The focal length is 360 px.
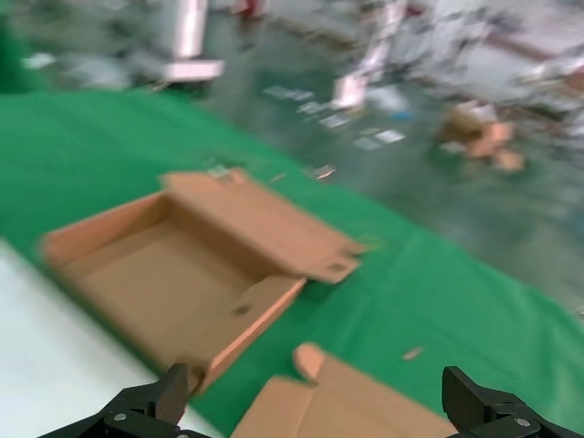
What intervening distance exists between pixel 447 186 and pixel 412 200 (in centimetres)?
55.9

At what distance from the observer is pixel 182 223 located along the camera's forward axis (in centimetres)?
53.4

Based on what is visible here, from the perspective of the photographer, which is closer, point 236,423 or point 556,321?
point 236,423

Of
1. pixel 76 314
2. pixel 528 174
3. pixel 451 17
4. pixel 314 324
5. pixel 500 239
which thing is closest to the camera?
pixel 76 314

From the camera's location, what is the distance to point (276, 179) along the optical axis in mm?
764

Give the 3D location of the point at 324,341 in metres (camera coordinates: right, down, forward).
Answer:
(0.038, 0.151, 0.447)

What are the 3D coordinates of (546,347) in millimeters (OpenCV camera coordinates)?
(385, 192, 540)

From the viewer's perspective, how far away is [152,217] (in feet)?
1.722

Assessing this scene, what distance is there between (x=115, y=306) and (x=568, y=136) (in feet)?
19.135

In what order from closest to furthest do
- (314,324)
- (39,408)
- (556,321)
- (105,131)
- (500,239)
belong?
(39,408) < (314,324) < (556,321) < (105,131) < (500,239)

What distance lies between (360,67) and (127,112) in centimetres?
475.5

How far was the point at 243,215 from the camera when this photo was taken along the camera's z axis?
56.3 centimetres

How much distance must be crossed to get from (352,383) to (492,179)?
3.606 metres

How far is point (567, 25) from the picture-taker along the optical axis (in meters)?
4.429

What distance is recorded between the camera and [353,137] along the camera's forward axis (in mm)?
3439

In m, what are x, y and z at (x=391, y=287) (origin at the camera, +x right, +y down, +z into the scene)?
(0.155, 0.106, 0.570)

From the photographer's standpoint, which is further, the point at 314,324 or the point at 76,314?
the point at 314,324

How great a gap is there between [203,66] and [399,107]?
2560mm

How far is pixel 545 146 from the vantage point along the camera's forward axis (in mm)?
4755

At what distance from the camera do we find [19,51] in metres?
1.212

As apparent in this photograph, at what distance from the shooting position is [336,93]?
431.4 cm

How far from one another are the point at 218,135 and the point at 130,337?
1.964ft
